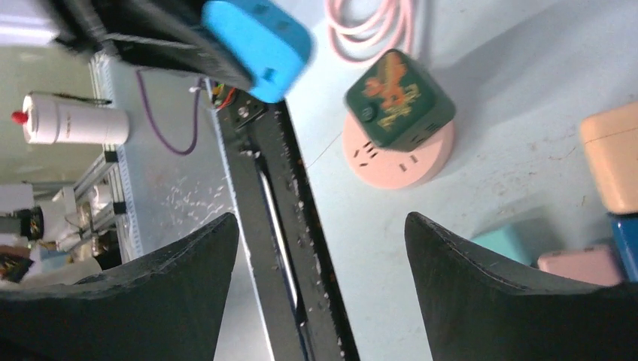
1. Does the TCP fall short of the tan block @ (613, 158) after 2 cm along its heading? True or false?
true
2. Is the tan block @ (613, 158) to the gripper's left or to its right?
right
